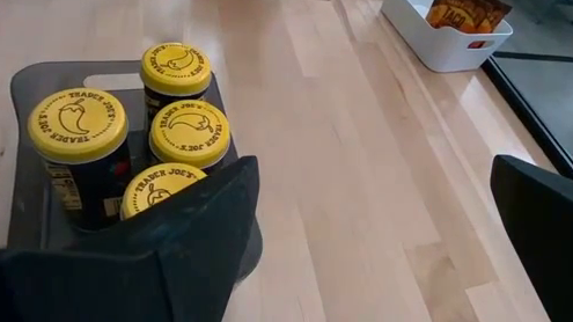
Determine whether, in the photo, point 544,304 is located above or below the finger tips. below
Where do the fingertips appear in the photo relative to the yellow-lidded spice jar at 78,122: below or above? below
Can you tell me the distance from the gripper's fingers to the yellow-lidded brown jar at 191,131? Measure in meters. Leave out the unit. 0.170
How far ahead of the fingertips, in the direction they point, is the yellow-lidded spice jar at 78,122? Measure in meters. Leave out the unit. 0.110
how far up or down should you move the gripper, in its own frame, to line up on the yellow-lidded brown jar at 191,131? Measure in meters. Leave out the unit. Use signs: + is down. 0.041
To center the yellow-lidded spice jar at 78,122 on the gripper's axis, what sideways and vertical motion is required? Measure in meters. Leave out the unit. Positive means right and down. -0.166, 0.027
